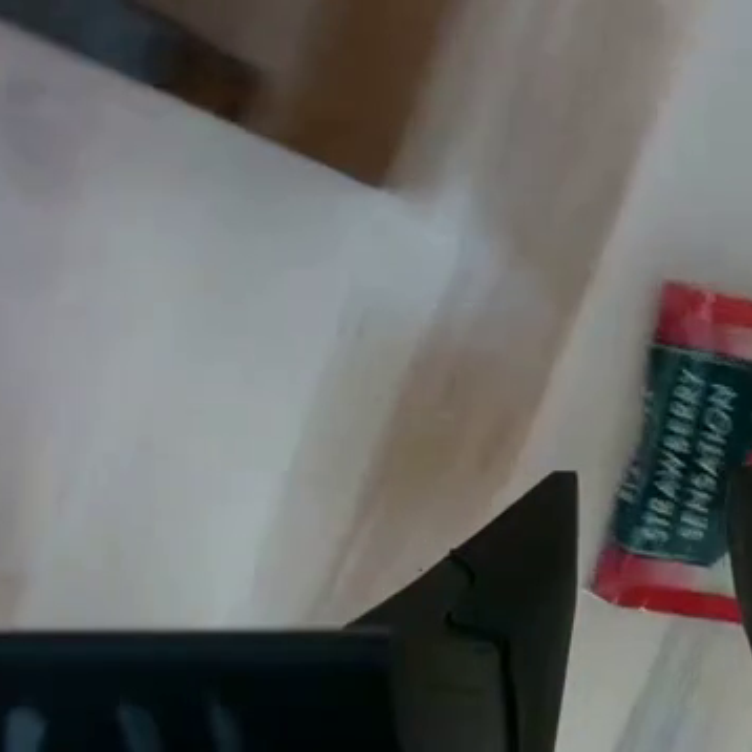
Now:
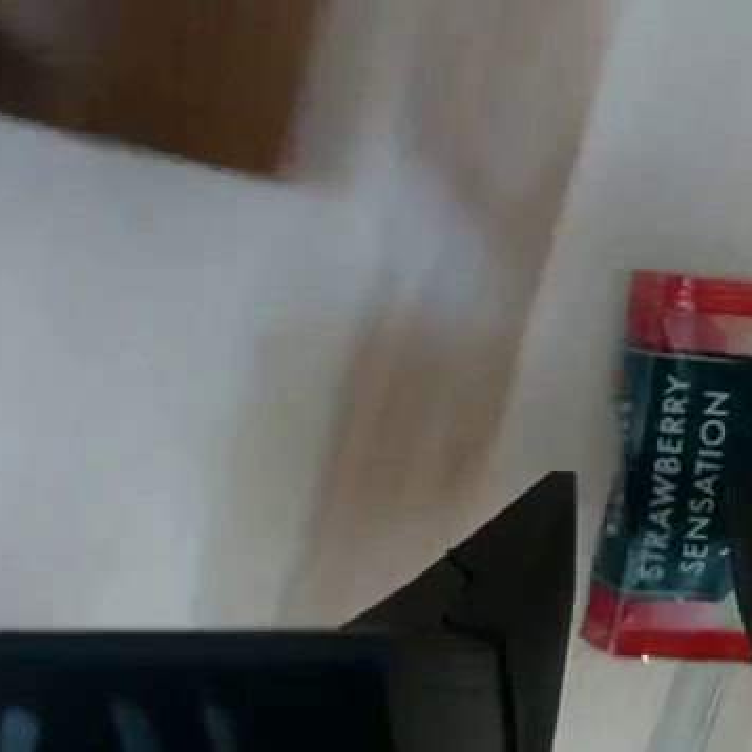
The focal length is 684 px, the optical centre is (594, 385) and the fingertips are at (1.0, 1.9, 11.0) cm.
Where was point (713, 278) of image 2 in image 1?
[729, 295]
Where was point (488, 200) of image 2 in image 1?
[539, 240]
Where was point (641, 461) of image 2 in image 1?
[656, 439]
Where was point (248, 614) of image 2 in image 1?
[302, 584]
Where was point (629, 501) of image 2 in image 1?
[642, 473]
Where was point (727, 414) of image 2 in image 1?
[732, 409]
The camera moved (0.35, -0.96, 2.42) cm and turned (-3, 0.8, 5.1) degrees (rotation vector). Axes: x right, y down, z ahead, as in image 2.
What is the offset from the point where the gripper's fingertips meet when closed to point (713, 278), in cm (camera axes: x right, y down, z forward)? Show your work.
In image 1: (729, 295)
Lens distortion: small
Without the rotation = (729, 295) rotated by (3, -0.8, -5.1) degrees = (710, 247)
Disparity in y = 247 - 278 = -31 px
Pixels from centre = 247 - 385 = -138 px
Depth = (focal length * move down - pixels from centre * move ahead) / disparity = (684 * (-0.96) - (-138) * 2.42) / (-31) = (-656.64 - (-333.96)) / (-31) = -322.68 / (-31) = 10.4 cm
Right of the camera = (x - centre x) * depth / focal length = (713 - 594) * 10.4 / 684 = 1.8 cm
Down from the camera = (y - centre y) * depth / focal length = (278 - 385) * 10.4 / 684 = -1.6 cm
Offset = (right, down, depth) - fingertips = (1.8, -1.6, 10.4) - (1.0, 1.9, 11.0) = (0.8, -3.5, -0.6) cm
Would closing now pinch that exact spot? no
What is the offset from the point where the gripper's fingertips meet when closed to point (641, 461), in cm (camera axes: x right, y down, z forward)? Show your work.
In image 1: (656, 439)
Lens distortion: small
Without the rotation = (656, 439) rotated by (3, -0.8, -5.1) degrees = (649, 398)
Disparity in y = 398 - 461 = -63 px
Pixels from centre = 398 - 385 = 13 px
Depth = (focal length * move down - pixels from centre * move ahead) / disparity = (684 * (-0.96) - 13 * 2.42) / (-63) = (-656.64 - 31.46) / (-63) = -688.1 / (-63) = 10.9 cm
Right of the camera = (x - centre x) * depth / focal length = (641 - 594) * 10.9 / 684 = 0.7 cm
Down from the camera = (y - centre y) * depth / focal length = (461 - 385) * 10.9 / 684 = 1.2 cm
Offset = (right, down, depth) - fingertips = (0.7, 1.2, 10.9) - (1.0, 1.9, 11.0) = (-0.3, -0.7, -0.1) cm
Would closing now pinch that exact spot? yes
